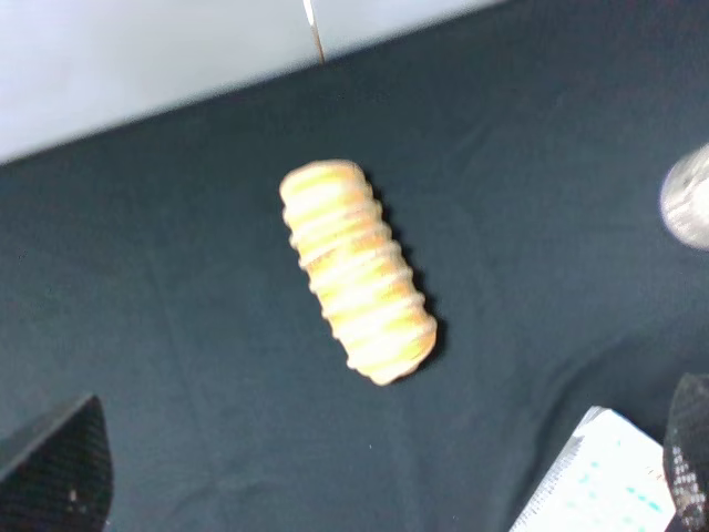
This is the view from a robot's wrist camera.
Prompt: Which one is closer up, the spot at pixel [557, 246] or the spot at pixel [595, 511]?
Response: the spot at pixel [595, 511]

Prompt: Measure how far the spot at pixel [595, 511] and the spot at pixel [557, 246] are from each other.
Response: 16.9 cm

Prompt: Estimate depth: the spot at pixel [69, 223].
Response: 46.4 cm

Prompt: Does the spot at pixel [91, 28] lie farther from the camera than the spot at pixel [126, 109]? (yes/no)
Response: no

